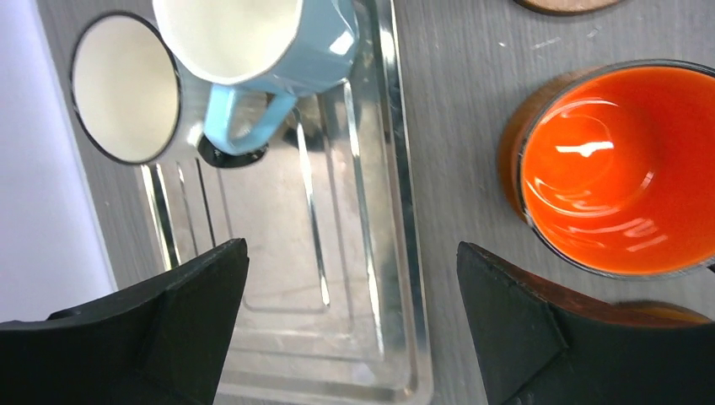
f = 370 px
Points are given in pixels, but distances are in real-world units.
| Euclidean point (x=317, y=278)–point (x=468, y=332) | 12.8 centimeters |
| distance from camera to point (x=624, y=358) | 5.7 centimeters |
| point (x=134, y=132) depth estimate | 22.6 centimeters |
